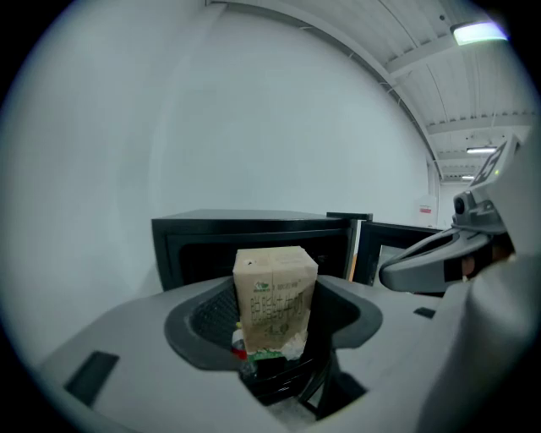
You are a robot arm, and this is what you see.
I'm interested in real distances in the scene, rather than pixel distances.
**Question:** Between pixel 376,150 and pixel 282,127, what's the distance?
**Answer:** roughly 87 cm

**Question:** Distance of pixel 193,117 from the lens?
**Answer:** roughly 39 cm

**Question:** From where the camera stands, is pixel 197,161 or pixel 266,324 closer?
**Answer:** pixel 266,324

**Question:** Looking at this photo, would you say pixel 368,221 is nearer to the camera than pixel 282,127?
**Answer:** yes

**Question:** Can you see whether pixel 319,161 or pixel 376,150 is farther from the camera?
**Answer:** pixel 376,150

**Question:** Let me check the distance from pixel 193,117 to pixel 266,324.
**Answer:** roughly 65 cm

